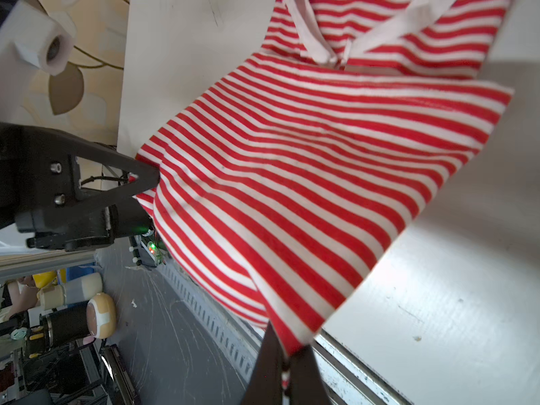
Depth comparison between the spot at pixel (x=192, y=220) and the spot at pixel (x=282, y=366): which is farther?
I'd go with the spot at pixel (x=192, y=220).
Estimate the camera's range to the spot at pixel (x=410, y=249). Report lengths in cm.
The depth is 17.1 cm.
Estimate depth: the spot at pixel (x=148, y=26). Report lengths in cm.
It's about 44.3 cm away.
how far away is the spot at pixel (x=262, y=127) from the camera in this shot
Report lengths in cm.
That's 19.6 cm.
